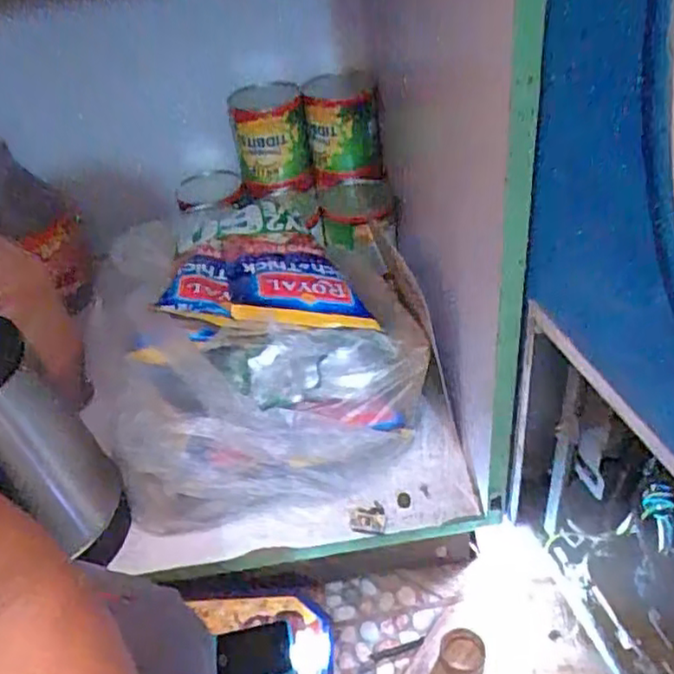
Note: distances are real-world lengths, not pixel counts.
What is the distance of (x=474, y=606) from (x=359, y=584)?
12.1 cm

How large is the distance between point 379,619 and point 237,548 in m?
0.170

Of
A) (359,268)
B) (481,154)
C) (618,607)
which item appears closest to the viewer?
(618,607)

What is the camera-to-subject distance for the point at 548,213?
0.436 meters

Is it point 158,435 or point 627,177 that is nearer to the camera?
point 627,177

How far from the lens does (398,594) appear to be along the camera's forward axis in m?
0.697

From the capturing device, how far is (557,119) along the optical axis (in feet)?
1.251

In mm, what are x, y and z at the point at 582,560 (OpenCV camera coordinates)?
(220, 200, 600)

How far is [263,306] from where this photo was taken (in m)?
0.659

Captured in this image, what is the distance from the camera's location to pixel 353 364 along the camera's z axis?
66.8 cm

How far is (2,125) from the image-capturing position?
37.56 inches

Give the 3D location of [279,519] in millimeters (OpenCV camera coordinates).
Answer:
(-57, 180, 661)

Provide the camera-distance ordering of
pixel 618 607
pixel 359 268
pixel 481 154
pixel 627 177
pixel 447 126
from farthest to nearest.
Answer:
pixel 481 154
pixel 447 126
pixel 359 268
pixel 618 607
pixel 627 177

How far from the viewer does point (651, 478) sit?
22.60 inches

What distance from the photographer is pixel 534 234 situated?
1.466ft

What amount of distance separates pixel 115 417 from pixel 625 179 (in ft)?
1.574

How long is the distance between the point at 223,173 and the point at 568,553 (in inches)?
28.53

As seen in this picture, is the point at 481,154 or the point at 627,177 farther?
the point at 481,154

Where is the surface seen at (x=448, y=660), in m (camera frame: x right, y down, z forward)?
(0.107, 0.311, 0.645)

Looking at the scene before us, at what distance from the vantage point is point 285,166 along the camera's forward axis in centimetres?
98.1

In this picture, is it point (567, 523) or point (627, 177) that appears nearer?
point (627, 177)

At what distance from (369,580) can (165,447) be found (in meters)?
0.271

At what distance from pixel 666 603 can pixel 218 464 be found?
39.5cm
